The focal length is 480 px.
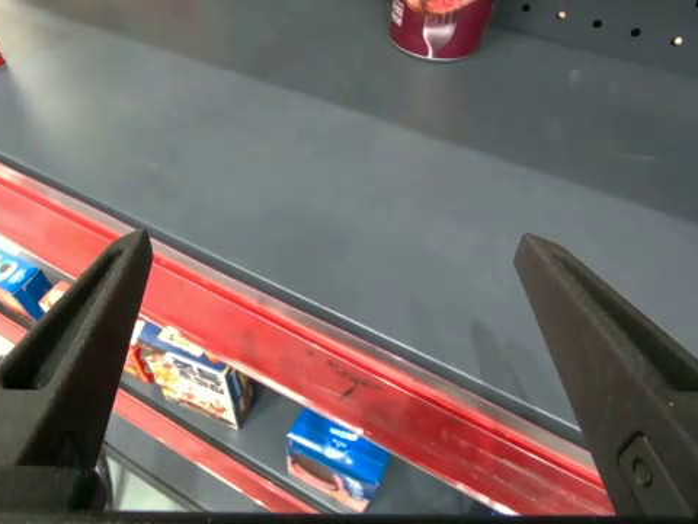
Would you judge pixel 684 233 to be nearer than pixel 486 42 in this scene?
Yes

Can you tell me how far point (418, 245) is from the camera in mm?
221

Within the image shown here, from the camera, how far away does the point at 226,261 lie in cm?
20.9

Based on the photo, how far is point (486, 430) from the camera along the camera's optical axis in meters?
0.177

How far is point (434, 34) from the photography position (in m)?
0.313

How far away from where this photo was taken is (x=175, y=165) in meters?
0.244

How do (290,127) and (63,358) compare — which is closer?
(63,358)

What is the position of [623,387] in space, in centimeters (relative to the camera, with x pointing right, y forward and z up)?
(4.6, 8.5, -2.1)

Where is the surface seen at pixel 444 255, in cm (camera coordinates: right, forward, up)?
(4.2, 21.8, 0.3)

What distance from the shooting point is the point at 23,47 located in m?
0.307

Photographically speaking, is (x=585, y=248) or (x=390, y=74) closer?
(x=585, y=248)

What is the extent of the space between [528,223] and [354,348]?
10.7 centimetres

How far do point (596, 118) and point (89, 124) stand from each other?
294mm

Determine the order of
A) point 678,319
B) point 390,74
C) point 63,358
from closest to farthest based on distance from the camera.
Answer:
point 63,358 < point 678,319 < point 390,74

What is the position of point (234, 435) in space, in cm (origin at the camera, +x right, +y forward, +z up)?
(-13.3, 53.9, -20.2)

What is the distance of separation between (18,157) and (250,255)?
0.485 feet

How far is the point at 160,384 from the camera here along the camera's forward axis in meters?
0.534

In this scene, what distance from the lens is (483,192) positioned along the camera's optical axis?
0.797 feet

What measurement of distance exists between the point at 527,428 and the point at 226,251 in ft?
0.461

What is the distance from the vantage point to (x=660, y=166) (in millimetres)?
261

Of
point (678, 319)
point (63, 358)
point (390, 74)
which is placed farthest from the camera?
point (390, 74)

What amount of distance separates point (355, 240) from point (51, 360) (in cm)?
15.5

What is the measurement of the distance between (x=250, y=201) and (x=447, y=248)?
0.097 m
